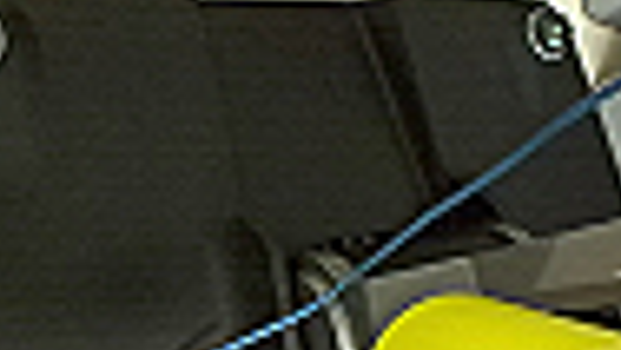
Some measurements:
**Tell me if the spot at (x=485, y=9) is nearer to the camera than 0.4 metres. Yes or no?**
No.

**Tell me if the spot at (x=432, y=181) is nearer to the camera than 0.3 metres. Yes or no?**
No.

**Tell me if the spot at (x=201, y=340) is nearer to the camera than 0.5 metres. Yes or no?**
Yes.

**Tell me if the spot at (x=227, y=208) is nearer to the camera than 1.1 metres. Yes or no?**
Yes.

